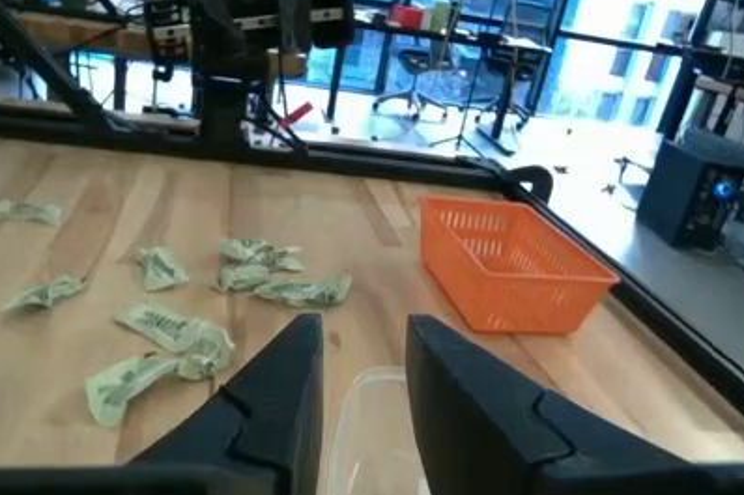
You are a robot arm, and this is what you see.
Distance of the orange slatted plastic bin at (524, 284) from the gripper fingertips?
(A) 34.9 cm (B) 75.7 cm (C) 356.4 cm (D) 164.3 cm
(A)

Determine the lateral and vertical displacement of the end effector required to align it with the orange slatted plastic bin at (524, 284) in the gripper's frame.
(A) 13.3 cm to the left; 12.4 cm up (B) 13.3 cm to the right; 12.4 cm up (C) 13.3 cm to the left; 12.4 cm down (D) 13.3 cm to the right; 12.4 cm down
(D)

